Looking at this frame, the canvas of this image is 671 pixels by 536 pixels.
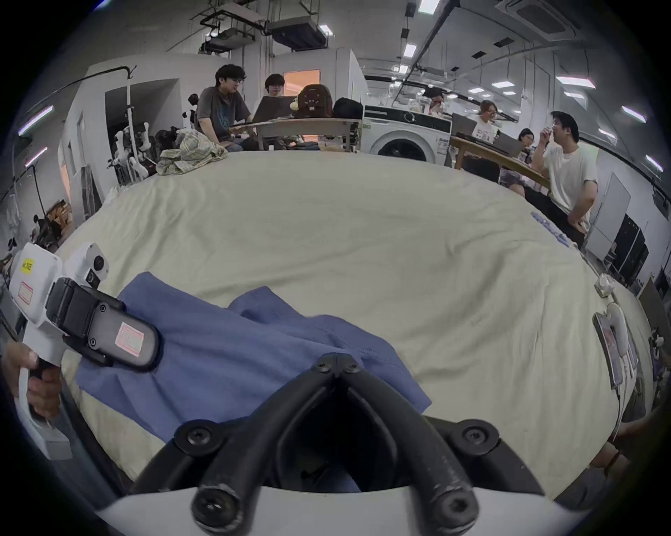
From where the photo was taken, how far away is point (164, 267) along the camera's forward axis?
19.8cm

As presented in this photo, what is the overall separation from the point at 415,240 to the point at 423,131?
1.173 metres

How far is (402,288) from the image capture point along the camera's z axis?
7.60 inches

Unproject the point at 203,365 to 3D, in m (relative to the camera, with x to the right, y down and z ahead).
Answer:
(-0.091, 0.067, 0.107)

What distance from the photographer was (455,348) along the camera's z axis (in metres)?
0.144

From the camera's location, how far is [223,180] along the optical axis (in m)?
0.446

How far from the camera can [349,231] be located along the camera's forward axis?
0.263 meters

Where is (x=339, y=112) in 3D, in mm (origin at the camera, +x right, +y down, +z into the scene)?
(28, -1049, 1076)

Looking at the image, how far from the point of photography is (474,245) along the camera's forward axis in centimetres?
25.8

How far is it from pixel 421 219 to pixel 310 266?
8.26 inches

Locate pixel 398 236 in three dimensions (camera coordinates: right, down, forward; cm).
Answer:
(8.7, -4.4, 26.2)

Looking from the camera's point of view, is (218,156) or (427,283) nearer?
(427,283)

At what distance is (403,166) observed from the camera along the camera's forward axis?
0.628 metres

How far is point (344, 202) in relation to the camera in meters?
0.333

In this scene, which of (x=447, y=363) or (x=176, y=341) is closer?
(x=176, y=341)

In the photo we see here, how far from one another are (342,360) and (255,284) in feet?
0.419

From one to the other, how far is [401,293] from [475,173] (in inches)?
91.87

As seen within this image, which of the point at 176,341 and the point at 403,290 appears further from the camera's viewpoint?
the point at 403,290

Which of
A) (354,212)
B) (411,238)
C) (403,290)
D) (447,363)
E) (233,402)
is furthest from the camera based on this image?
(354,212)

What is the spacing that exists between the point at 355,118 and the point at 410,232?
4.193 ft

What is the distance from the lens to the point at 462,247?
25.1cm

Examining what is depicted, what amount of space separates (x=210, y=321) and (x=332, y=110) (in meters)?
1.470

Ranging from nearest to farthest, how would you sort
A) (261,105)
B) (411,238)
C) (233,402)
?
(233,402) < (411,238) < (261,105)
